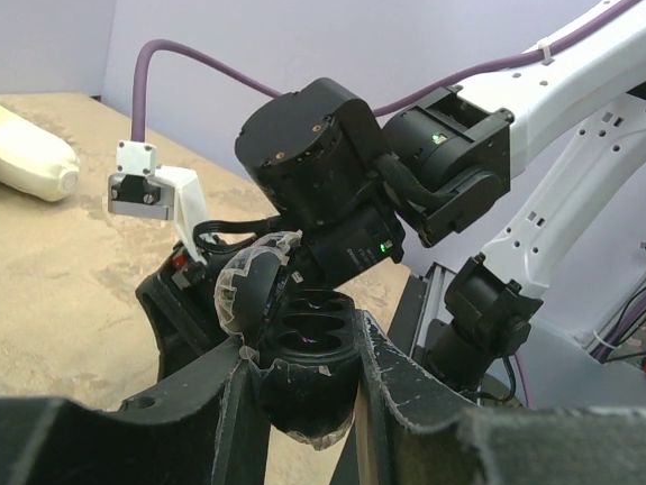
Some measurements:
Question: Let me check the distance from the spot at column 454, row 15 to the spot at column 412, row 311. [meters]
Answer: 0.435

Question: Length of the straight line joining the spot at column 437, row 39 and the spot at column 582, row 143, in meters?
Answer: 0.350

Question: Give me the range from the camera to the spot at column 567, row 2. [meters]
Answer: 0.578

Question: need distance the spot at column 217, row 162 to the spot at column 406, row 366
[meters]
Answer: 0.806

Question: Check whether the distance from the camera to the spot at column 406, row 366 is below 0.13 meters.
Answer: yes

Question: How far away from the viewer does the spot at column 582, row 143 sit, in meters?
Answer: 0.383

